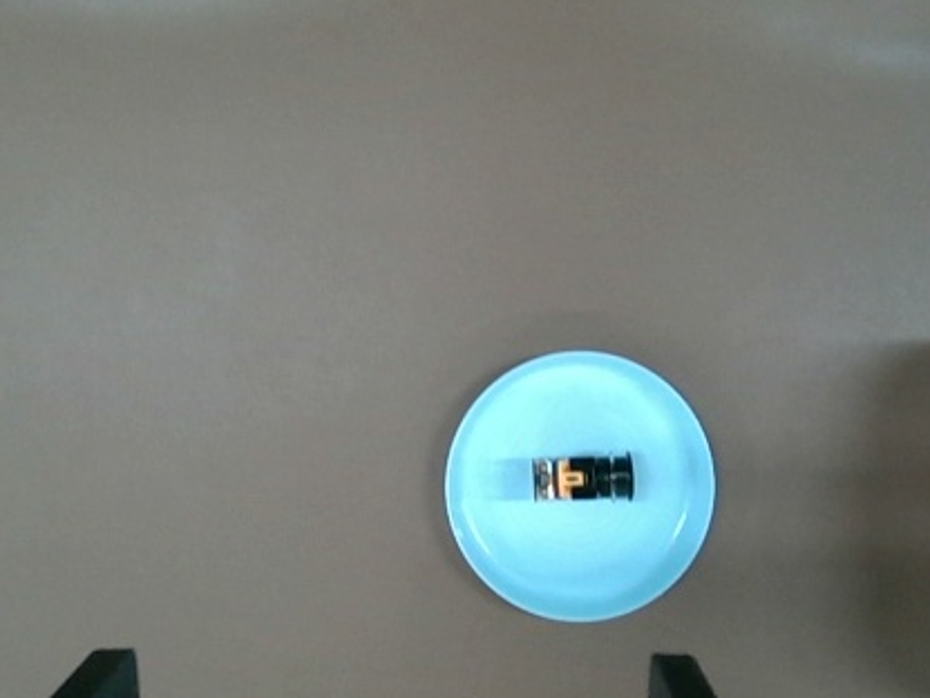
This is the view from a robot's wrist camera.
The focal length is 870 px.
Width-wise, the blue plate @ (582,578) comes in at 18.8 centimeters.
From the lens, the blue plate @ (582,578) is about 61.3 centimeters away.
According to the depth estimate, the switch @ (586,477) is 58.2 centimeters from the camera.
